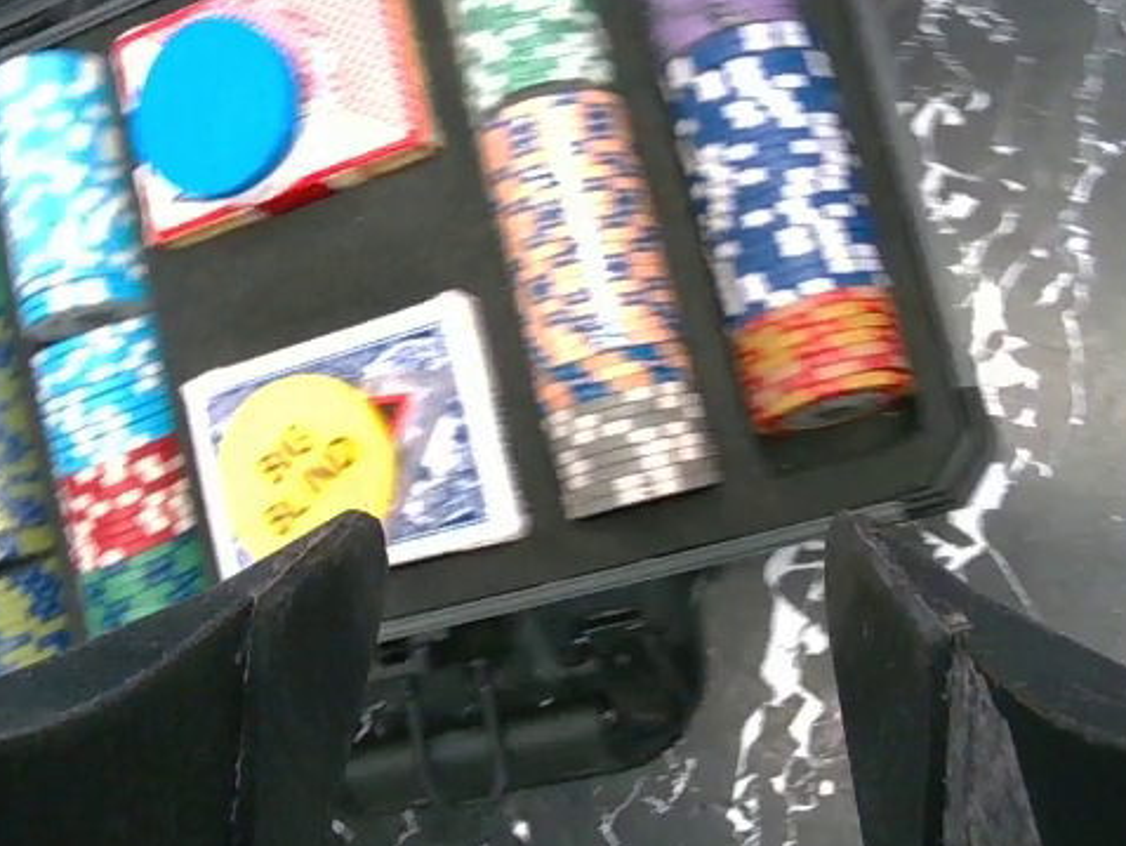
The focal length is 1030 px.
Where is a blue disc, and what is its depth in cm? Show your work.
Pixel: (215, 100)
Edges: (155, 169), (277, 48)
Size in pixels = sqrt((277 - 155)**2 + (169 - 48)**2) = 172 px
Actual size ~ 4.5 cm
Distance from the camera = focal length * actual size / size in pixels = 1030 * 4.5 / 172 = 26.9 cm
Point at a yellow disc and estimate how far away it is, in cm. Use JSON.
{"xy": [307, 446], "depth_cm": 25.2}
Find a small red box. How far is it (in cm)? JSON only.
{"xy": [328, 3], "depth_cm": 25.1}
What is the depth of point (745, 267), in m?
0.219
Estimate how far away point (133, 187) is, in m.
0.271
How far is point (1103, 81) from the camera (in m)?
0.291
